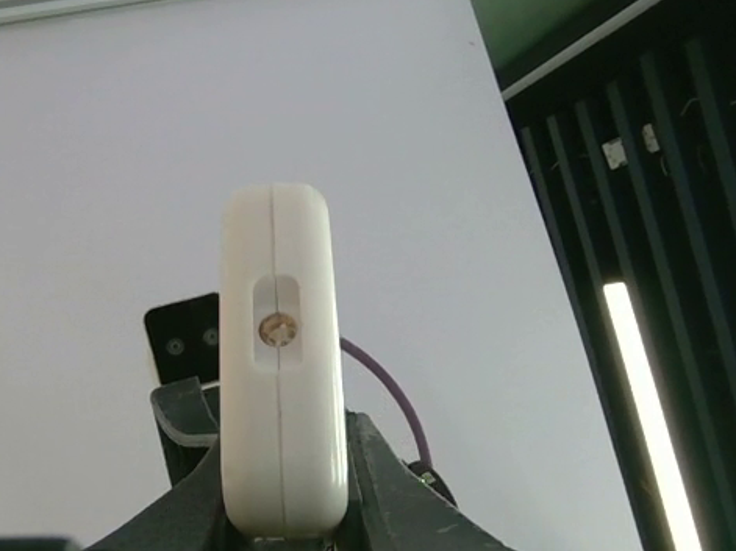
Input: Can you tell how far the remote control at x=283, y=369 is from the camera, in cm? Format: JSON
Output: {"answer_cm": 9.0}
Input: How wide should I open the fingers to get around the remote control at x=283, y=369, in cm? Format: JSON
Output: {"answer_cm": 1.6}
